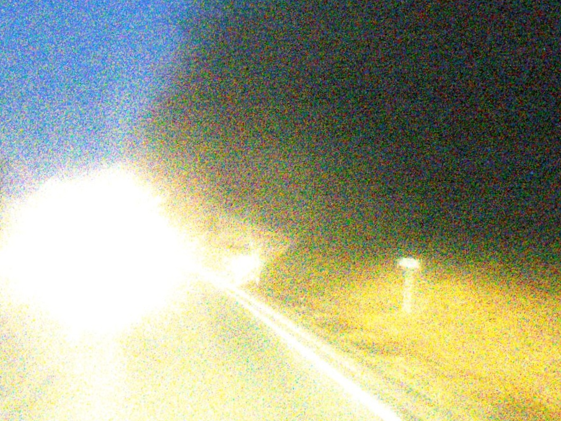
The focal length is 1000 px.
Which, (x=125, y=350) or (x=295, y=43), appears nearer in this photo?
(x=125, y=350)

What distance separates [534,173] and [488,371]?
28.8ft

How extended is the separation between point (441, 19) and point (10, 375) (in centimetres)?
1728

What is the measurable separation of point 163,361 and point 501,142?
561 inches

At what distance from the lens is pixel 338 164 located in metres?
41.4

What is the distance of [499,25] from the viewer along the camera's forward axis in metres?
20.2

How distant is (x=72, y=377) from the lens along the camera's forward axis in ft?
35.0

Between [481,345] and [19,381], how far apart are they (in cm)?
552

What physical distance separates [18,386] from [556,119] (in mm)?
13844

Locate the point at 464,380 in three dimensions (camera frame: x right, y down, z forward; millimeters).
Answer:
(1874, 1657, 10385)

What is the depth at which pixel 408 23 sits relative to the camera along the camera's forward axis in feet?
80.3

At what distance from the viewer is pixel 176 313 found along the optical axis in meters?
20.0

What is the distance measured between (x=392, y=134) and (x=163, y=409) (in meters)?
23.7

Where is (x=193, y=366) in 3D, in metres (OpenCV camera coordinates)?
(-1.04, 1.78, 11.94)

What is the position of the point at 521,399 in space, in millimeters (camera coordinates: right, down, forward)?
(2226, 1679, 9467)

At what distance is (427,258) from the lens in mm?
19575

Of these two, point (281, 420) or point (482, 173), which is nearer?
point (281, 420)

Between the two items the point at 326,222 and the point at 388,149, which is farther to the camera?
the point at 326,222

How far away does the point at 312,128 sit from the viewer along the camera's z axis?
41.8 m

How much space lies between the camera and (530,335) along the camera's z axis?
453 inches

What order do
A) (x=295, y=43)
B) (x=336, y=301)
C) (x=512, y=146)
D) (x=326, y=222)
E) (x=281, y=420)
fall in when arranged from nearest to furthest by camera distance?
(x=281, y=420) < (x=336, y=301) < (x=512, y=146) < (x=295, y=43) < (x=326, y=222)

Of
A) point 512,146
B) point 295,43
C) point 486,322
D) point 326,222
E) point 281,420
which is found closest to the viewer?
point 281,420

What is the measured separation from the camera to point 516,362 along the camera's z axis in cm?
1087
